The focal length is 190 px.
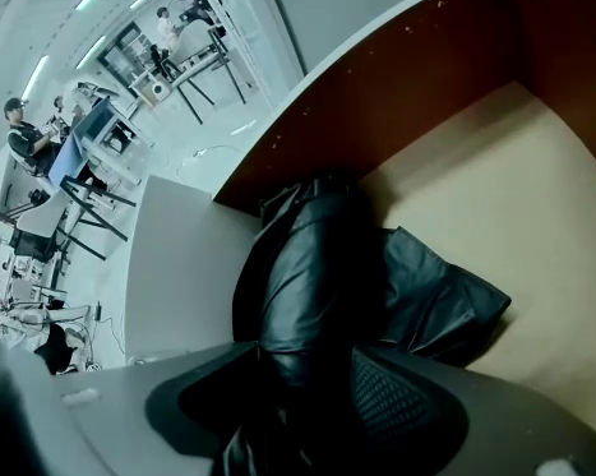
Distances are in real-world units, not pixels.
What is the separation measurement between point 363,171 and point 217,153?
49.65 inches

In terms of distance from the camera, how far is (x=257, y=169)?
0.149m

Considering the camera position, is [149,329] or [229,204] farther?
[229,204]

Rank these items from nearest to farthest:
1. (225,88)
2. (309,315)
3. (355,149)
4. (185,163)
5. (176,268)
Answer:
(309,315), (176,268), (355,149), (185,163), (225,88)

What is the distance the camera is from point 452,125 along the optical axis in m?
0.114

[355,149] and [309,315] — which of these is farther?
[355,149]

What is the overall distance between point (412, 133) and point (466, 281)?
4.61 inches

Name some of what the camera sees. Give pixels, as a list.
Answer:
- black umbrella [313,264]
- drawer [535,239]

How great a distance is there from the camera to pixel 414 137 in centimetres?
13.3

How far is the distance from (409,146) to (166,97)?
520.1 cm

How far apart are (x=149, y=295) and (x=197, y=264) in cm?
4.0

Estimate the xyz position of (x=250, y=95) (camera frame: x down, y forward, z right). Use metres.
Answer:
(-1.198, 1.411, -0.400)

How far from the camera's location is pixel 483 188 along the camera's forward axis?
0.314 ft

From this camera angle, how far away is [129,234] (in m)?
1.245

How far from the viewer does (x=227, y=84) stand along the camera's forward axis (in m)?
1.793

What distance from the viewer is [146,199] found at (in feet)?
0.407

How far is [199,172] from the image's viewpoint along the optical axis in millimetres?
1148

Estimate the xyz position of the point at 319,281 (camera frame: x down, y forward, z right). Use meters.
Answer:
(0.022, 0.097, 0.011)
